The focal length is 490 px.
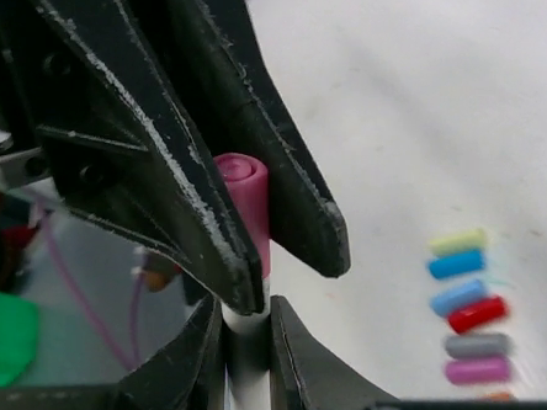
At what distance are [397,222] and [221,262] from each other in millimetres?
275

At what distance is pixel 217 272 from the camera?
81 millimetres

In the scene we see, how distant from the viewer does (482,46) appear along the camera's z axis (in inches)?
13.42

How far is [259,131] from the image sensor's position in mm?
91

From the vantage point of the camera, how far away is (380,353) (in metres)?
0.31

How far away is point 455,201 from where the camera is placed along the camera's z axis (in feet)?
1.02

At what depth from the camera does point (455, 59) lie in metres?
0.35

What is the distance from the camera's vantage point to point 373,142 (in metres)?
0.38

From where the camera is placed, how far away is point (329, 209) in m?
0.09

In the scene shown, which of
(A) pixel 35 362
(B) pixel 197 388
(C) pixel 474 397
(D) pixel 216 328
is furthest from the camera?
(A) pixel 35 362

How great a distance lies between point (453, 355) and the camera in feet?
0.88

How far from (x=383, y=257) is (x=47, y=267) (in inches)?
25.78

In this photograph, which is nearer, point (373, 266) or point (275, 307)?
point (275, 307)

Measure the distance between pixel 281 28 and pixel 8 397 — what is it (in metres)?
0.55

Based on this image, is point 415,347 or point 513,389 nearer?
point 513,389

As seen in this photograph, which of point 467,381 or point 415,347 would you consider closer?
point 467,381

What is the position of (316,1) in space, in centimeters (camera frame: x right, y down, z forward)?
(4.4, -21.0, 51.0)

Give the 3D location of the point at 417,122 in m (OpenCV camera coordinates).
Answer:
(0.103, -0.059, 0.356)

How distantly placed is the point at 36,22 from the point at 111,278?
1.776ft

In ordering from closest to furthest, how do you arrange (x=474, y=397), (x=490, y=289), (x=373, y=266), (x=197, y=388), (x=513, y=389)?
(x=474, y=397) → (x=197, y=388) → (x=513, y=389) → (x=490, y=289) → (x=373, y=266)

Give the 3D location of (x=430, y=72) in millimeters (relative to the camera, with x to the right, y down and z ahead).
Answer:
(116, -98, 365)

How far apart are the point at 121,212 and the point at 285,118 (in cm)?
4.9

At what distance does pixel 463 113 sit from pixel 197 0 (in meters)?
0.27
